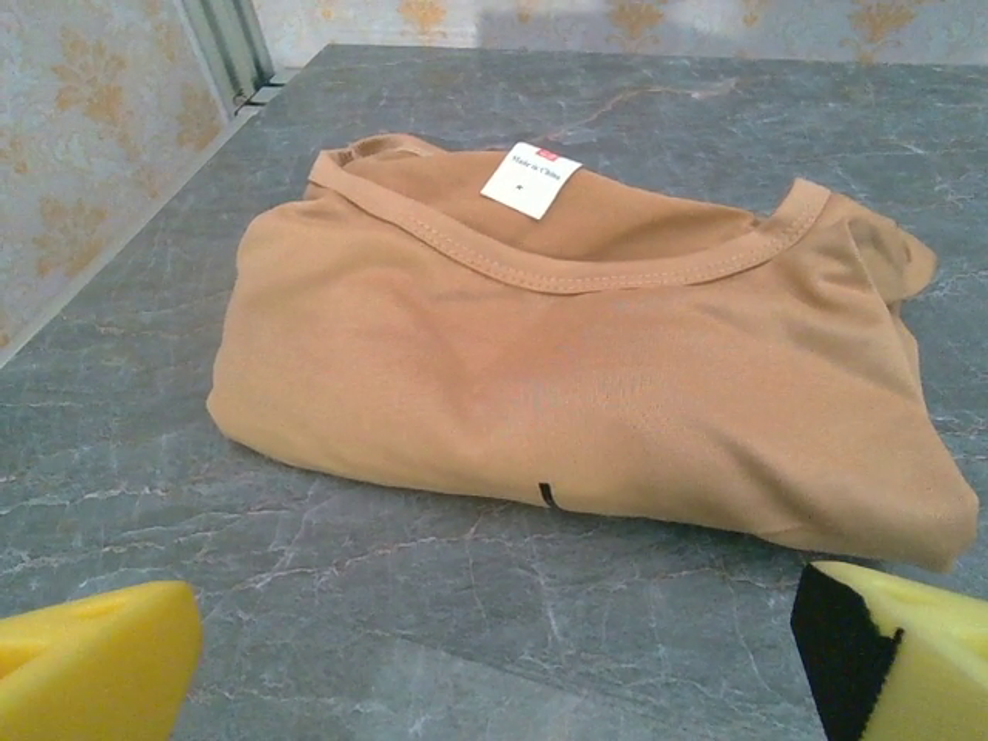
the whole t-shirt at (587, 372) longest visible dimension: 8.2 in
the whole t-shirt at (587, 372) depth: 6.8 in
